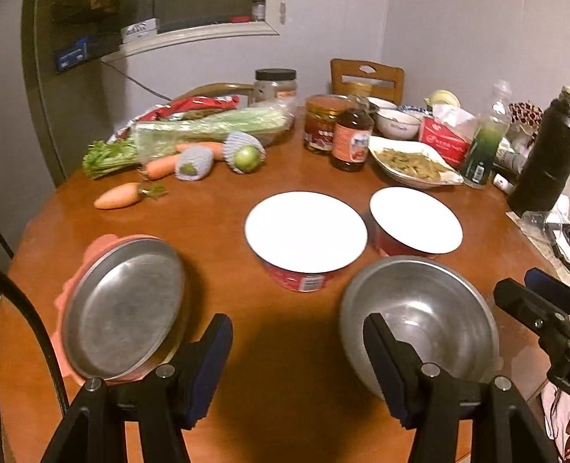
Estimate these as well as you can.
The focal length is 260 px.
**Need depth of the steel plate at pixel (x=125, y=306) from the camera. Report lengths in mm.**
Around 200 mm.

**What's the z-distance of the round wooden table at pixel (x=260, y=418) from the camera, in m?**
Around 0.159 m.

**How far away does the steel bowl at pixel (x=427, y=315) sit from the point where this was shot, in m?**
Around 0.220 m.

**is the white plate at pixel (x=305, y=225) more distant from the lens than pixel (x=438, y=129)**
No.

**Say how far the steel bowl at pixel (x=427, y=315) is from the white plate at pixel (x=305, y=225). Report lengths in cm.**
Around 15.2 cm.

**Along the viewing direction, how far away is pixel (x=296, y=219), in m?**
Around 0.266 m.

